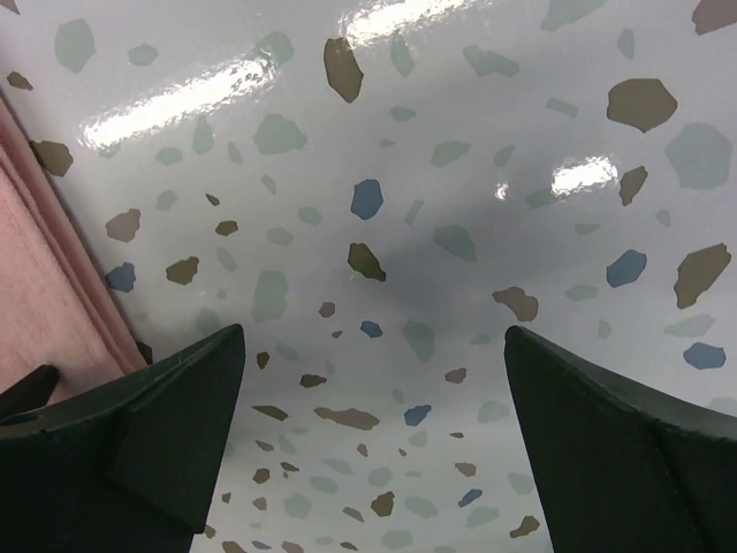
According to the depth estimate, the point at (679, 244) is 16.1 cm from the camera.
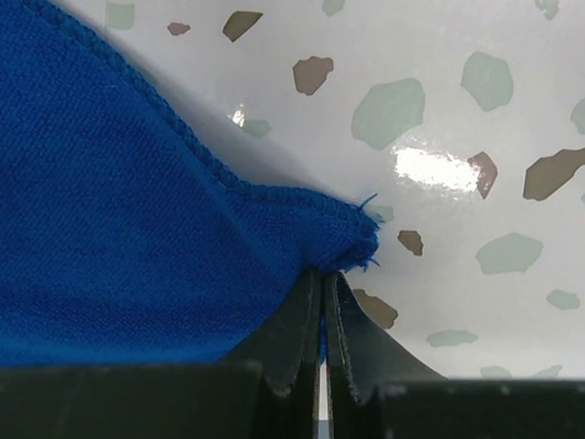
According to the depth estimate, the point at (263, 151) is 13.3 cm from the camera.
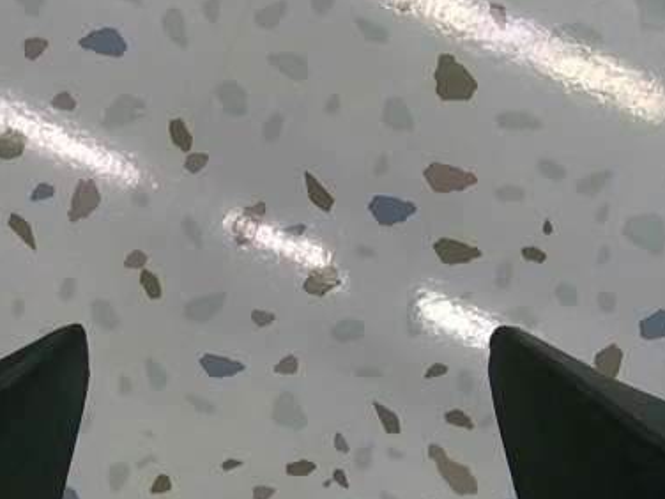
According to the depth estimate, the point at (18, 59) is 28.2 cm from the camera.
